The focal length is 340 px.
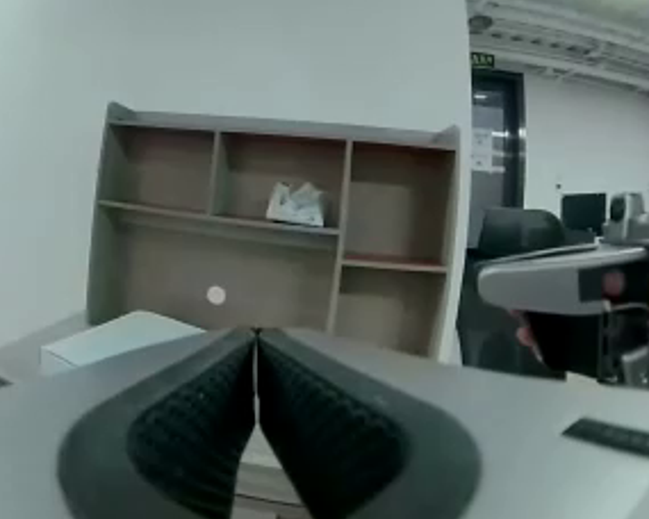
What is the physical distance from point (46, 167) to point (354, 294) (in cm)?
103.8

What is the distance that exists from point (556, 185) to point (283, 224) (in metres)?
3.997

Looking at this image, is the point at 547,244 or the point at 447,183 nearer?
the point at 447,183

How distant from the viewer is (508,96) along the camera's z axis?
11.412 feet

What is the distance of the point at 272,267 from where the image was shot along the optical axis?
3.064 feet

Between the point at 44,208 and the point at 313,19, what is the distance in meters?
1.054

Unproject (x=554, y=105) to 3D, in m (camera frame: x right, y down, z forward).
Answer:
(2.743, -1.576, 3.512)

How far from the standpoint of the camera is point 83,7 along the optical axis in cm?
76.6

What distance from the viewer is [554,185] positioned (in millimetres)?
3643

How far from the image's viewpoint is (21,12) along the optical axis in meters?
0.742

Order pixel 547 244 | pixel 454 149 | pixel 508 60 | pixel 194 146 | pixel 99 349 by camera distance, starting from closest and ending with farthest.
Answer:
pixel 99 349 < pixel 454 149 < pixel 194 146 < pixel 547 244 < pixel 508 60

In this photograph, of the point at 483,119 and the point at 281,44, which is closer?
the point at 281,44

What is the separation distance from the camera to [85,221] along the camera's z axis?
895 mm

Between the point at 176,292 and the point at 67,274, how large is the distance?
39.1cm

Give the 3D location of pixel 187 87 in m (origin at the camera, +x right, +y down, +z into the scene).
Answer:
(-0.383, -0.485, 0.841)

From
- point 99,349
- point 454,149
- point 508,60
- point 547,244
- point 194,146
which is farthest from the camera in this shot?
point 508,60

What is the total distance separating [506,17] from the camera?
235.6 centimetres

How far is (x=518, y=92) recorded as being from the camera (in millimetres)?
3473

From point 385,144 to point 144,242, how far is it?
0.709 meters

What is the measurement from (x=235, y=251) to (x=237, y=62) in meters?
0.542

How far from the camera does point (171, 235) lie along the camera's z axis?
90.5 centimetres

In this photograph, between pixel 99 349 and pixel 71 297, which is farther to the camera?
pixel 71 297

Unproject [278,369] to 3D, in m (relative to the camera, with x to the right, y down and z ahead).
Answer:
(-0.013, 0.033, 0.105)
